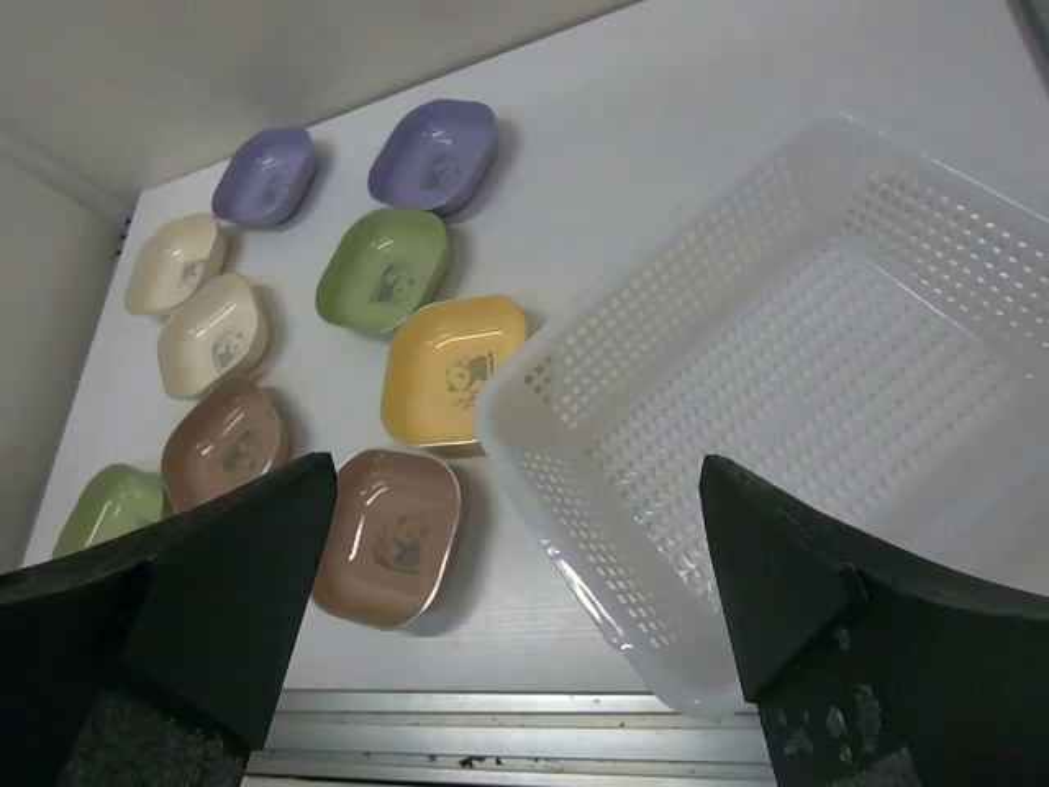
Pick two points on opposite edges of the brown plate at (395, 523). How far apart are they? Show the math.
Actual size ≈ 14.5 cm
Edge pixels: (371, 626), (407, 454)
Size in pixels = √((407 - 371)² + (626 - 454)²) = 176 px
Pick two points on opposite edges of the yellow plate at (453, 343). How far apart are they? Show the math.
Actual size ≈ 14.9 cm
Edge pixels: (408, 443), (479, 297)
Size in pixels = √((479 - 408)² + (443 - 297)²) = 162 px
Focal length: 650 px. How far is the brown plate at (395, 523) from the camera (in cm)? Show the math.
Distance = focal length · actual size / size in pixels = 650 · 14.5 / 176 = 53.6 cm
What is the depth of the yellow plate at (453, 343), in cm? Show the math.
Distance = focal length · actual size / size in pixels = 650 · 14.9 / 162 = 59.8 cm
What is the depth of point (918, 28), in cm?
55.9
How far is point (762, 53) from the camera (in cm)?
61.6
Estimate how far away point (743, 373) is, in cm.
50.1
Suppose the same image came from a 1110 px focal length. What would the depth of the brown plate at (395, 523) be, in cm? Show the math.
Distance = focal length · actual size / size in pixels = 1110 · 14.5 / 176 = 91.4 cm
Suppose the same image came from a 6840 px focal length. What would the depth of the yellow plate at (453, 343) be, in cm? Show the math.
Distance = focal length · actual size / size in pixels = 6840 · 14.9 / 162 = 629.1 cm
